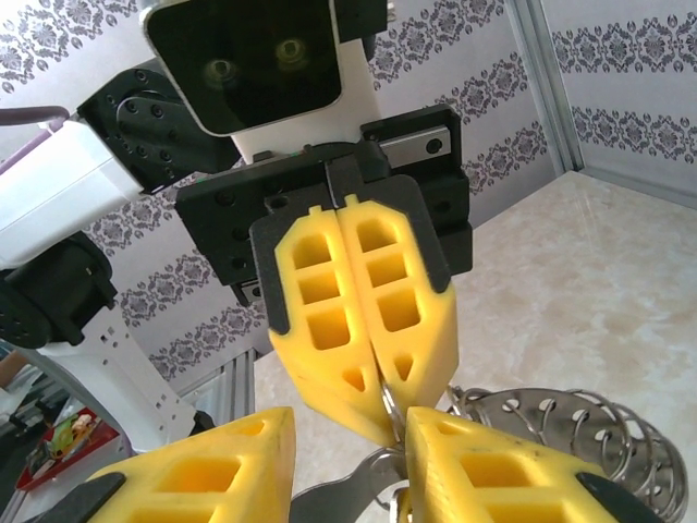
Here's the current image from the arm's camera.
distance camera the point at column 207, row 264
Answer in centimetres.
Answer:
~78.3cm
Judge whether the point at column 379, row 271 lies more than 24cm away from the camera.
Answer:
no
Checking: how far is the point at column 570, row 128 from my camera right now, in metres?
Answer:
~0.792m
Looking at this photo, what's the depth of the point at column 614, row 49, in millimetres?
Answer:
~612mm
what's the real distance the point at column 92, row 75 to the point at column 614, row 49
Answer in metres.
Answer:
~0.767m
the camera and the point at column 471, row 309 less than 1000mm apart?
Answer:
yes
